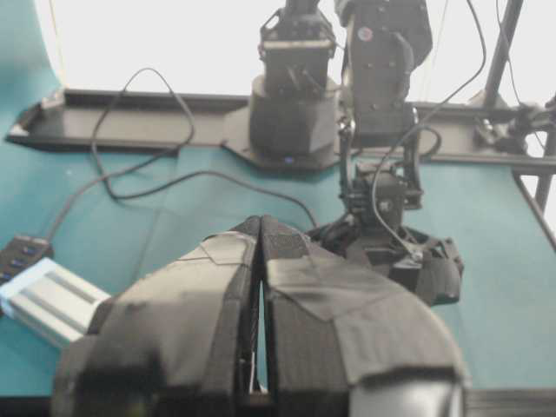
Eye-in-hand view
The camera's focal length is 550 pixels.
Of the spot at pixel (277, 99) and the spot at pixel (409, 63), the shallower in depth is the spot at pixel (409, 63).
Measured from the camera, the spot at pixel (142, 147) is 80 cm away.
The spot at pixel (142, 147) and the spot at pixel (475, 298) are 49 cm apart.
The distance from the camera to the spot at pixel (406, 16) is 41 cm.
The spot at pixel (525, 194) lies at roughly 73 cm from the camera.
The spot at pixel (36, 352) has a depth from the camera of 51 cm.
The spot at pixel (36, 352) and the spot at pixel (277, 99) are 42 cm apart.
